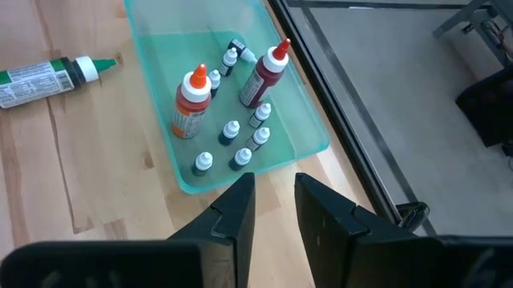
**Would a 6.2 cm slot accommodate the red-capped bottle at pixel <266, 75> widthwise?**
yes

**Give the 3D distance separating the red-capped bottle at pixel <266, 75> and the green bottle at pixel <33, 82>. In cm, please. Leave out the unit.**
24

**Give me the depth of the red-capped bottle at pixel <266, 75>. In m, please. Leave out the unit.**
0.31

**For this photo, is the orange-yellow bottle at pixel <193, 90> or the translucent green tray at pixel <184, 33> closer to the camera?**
orange-yellow bottle

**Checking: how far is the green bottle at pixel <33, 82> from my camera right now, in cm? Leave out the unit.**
26

